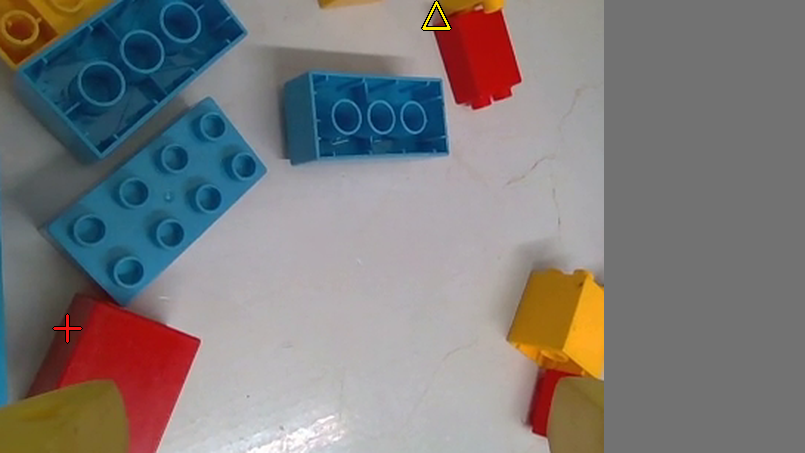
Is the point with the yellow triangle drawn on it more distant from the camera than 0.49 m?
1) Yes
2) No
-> 2
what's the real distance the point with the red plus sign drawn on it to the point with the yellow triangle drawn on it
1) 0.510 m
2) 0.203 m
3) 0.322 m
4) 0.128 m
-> 2
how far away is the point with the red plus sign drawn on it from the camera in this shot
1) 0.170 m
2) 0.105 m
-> 1
